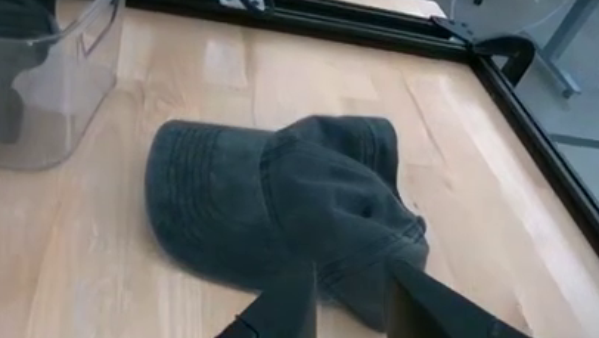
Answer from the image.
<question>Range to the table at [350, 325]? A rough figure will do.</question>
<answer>About 0.30 m from the camera.</answer>
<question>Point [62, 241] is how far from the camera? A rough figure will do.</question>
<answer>About 0.29 m.</answer>
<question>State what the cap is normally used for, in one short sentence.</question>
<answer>It is worn on the head, often to shade the eyes from the sun.</answer>
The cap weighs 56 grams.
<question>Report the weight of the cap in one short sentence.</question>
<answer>The cap weighs 56 grams.</answer>
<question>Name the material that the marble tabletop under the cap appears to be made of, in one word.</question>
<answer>Wood</answer>
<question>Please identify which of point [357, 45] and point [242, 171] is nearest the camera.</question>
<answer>Point [242, 171].</answer>
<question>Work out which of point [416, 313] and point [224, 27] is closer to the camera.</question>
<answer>Looks like point [416, 313].</answer>
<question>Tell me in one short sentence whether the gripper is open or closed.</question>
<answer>The gripper is open, with a gap between its fingers.</answer>
